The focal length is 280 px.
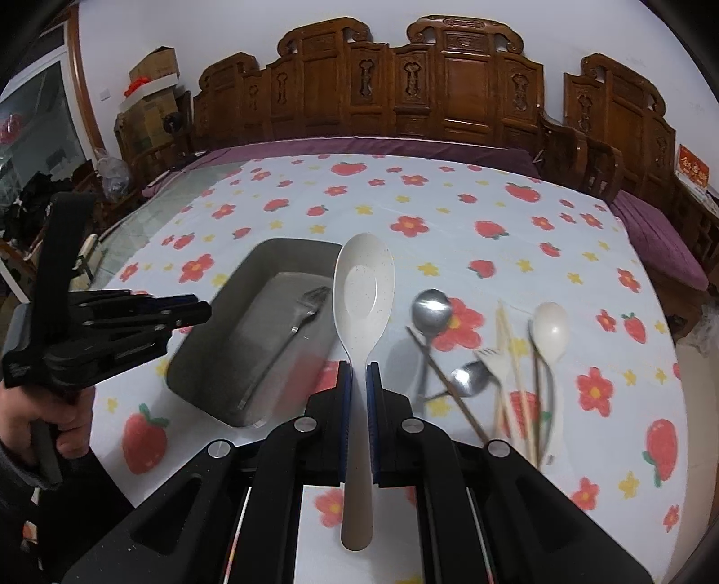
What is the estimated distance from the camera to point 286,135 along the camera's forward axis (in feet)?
4.219

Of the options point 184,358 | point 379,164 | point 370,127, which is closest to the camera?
point 184,358

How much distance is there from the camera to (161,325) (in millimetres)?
144

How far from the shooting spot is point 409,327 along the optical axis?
0.277 meters

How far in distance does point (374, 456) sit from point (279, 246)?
11.29 inches

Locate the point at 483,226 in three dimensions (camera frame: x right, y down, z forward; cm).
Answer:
(19.2, -11.8, 38.3)

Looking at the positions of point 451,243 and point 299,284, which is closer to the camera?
point 299,284

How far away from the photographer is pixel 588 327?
9.59 inches

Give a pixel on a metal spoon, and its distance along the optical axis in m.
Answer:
(430, 310), 0.261 m

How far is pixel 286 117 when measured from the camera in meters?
1.222

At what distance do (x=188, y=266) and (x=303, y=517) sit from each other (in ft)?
1.326

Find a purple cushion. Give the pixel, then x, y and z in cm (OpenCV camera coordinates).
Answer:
(382,146), at (10.0, -63.5, 99.5)

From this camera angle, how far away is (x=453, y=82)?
2.827ft

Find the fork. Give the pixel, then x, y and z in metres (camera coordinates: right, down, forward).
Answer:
(310,305), at (-0.050, 0.003, 0.286)

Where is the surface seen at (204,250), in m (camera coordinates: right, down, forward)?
(-0.265, -0.091, 0.420)

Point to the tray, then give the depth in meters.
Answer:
(198, 369), 0.241 meters

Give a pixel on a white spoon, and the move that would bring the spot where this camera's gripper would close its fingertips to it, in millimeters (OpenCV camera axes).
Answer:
(551,328), offset (196, -10, 103)

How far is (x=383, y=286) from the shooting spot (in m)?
0.157

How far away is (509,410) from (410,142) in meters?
1.117

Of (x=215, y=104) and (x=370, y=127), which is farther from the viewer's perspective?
(x=215, y=104)

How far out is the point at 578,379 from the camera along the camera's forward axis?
20.7 cm

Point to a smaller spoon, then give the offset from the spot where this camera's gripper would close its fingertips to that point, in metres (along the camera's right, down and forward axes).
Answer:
[470, 380], offset (0.095, 0.029, 0.088)

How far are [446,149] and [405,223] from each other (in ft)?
2.527
